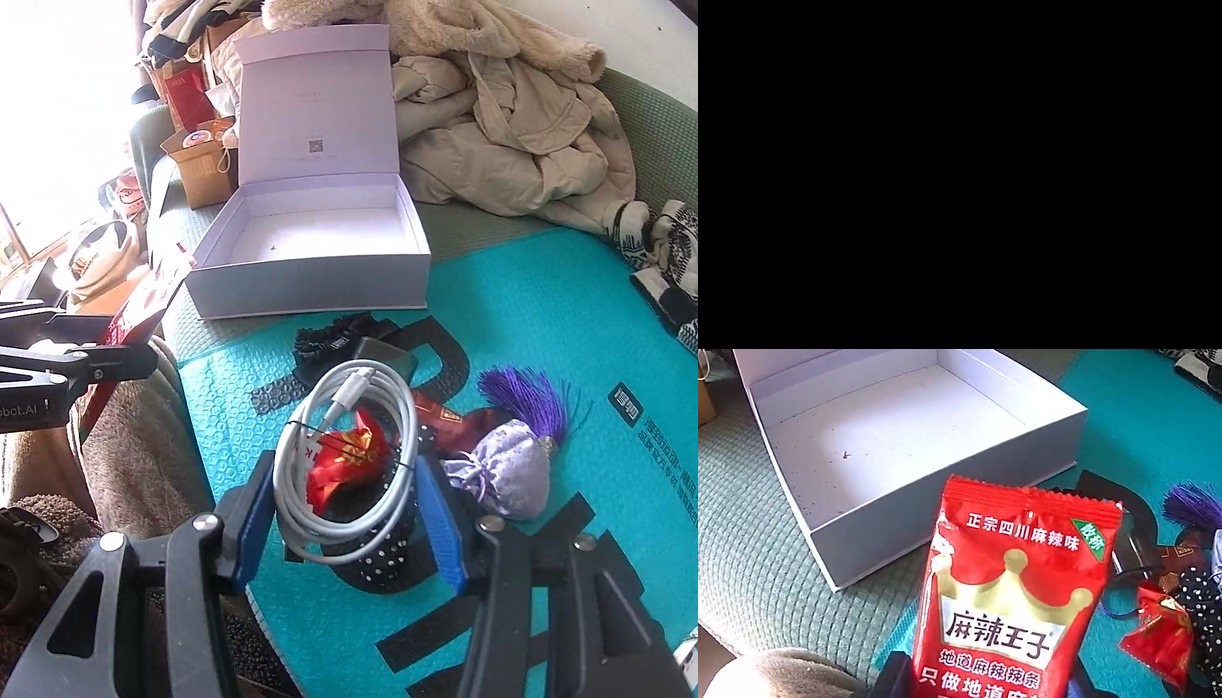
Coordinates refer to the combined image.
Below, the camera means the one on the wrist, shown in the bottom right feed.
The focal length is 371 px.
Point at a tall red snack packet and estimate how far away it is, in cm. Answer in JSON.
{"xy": [1006, 652], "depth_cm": 10.4}
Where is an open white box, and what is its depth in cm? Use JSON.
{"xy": [893, 436], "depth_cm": 37.8}
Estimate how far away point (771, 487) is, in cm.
33.9
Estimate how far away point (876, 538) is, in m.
0.26
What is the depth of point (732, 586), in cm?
29.7
